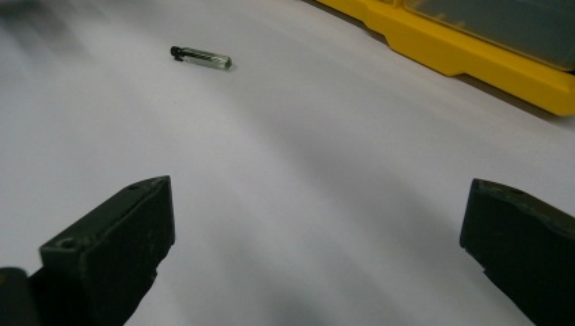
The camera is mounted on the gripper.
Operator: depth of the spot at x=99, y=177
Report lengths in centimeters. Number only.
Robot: 17.4
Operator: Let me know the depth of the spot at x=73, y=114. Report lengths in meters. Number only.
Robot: 0.208
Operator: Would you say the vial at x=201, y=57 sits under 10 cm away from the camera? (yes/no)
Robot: no
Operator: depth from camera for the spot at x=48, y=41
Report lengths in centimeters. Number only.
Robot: 26.8
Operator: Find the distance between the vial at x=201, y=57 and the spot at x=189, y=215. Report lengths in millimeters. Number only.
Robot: 131
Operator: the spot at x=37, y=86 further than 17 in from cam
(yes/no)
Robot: no
